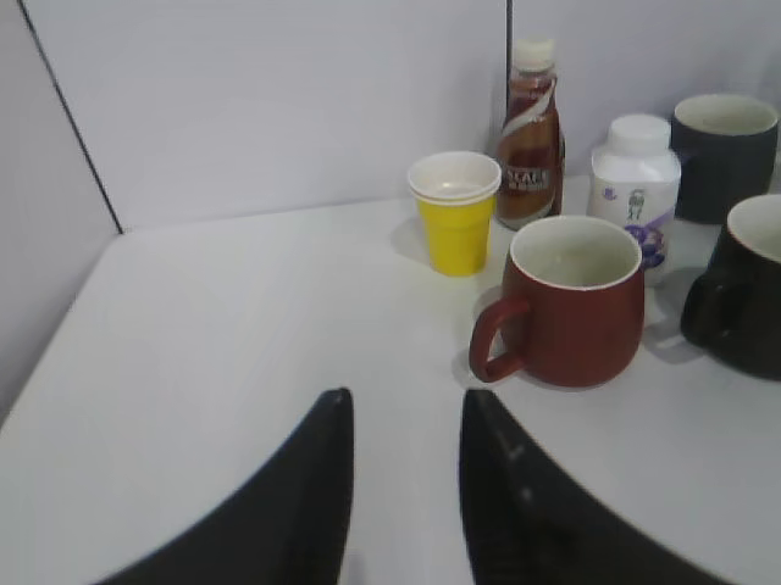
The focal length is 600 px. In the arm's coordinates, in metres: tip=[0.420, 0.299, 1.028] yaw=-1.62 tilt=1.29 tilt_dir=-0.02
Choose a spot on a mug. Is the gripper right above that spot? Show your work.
Mug: pixel (568, 311)
Where the gripper would land: below the picture
Error right in the picture: about 0.087 m
Error up in the picture: about 0.188 m
Picture right, in the arm's axes = (cos(yaw), sin(yaw)) = (cos(-1.62), sin(-1.62)) = (-0.049, -0.999)
Picture up, in the arm's axes = (-sin(yaw), cos(yaw)) = (0.999, -0.049)
Move = error right * picture right + error up * picture up = 0.087 * (-0.049, -0.999) + 0.188 * (0.999, -0.049) = (0.184, -0.096) m
Goal = tip + move = (0.420, 0.299) + (0.184, -0.096) = (0.604, 0.203) m
Distance to move = sqrt(0.184^2 + (-0.096)^2) = 0.208 m
Lined up (within 0.02 m)? 0.208 >= 0.02, so no
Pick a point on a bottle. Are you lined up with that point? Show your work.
Bottle: pixel (636, 177)
Where the gripper would land: below the picture
Error right in the picture: about 0.153 m
Error up in the picture: about 0.295 m
Picture right, in the arm's axes = (cos(yaw), sin(yaw)) = (cos(-1.62), sin(-1.62)) = (-0.049, -0.999)
Picture up, in the arm's axes = (-sin(yaw), cos(yaw)) = (0.999, -0.049)
Move = error right * picture right + error up * picture up = 0.153 * (-0.049, -0.999) + 0.295 * (0.999, -0.049) = (0.287, -0.167) m
Goal = tip + move = (0.420, 0.299) + (0.287, -0.167) = (0.707, 0.132) m
Distance to move = sqrt(0.287^2 + (-0.167)^2) = 0.332 m
Lined up (within 0.02 m)? 0.332 >= 0.02, so no
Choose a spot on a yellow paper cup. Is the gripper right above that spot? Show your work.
Yellow paper cup: pixel (459, 201)
Where the gripper would land: below the picture
Error right in the picture: about 0.034 m
Error up in the picture: about 0.308 m
Picture right, in the arm's axes = (cos(yaw), sin(yaw)) = (cos(-1.62), sin(-1.62)) = (-0.049, -0.999)
Picture up, in the arm's axes = (-sin(yaw), cos(yaw)) = (0.999, -0.049)
Move = error right * picture right + error up * picture up = 0.034 * (-0.049, -0.999) + 0.308 * (0.999, -0.049) = (0.306, -0.049) m
Goal = tip + move = (0.420, 0.299) + (0.306, -0.049) = (0.726, 0.250) m
Distance to move = sqrt(0.306^2 + (-0.049)^2) = 0.310 m
Lined up (within 0.02 m)? 0.310 >= 0.02, so no
